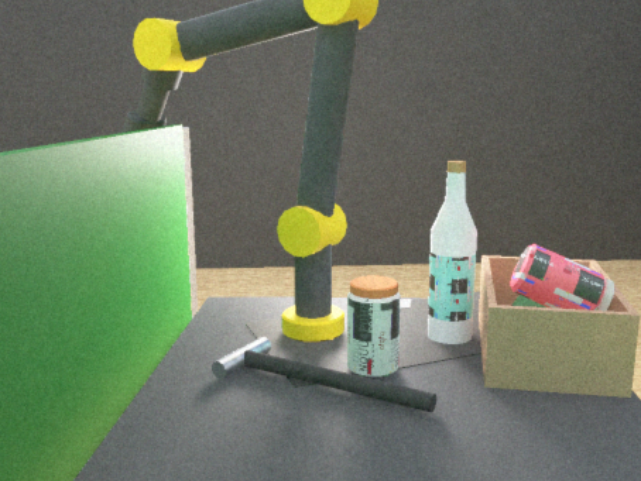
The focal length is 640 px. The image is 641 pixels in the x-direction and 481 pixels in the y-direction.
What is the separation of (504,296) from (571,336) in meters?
0.299

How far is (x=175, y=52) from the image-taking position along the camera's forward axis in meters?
1.079

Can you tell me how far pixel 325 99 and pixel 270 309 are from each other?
449mm

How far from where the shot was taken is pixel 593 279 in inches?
36.79

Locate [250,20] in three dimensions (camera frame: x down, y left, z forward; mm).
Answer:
(-345, 108, 1019)

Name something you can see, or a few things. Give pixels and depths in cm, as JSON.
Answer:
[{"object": "hammer", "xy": [321, 375], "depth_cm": 90.7}, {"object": "bottle", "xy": [452, 264], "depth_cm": 103.5}, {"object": "jar", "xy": [373, 326], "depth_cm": 91.7}]

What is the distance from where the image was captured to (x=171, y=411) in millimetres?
860

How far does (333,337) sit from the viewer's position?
1.091 m

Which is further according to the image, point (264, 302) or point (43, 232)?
point (264, 302)

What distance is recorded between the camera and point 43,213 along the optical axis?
0.722 m

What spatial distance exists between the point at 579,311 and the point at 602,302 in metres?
0.096

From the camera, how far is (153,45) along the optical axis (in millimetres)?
1084

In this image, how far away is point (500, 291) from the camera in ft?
3.804

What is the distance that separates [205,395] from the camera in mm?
902

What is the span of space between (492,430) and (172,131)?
2.562 ft

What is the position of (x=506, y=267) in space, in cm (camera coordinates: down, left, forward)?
(4.9, -33.8, 114.8)

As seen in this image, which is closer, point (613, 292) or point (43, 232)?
point (43, 232)
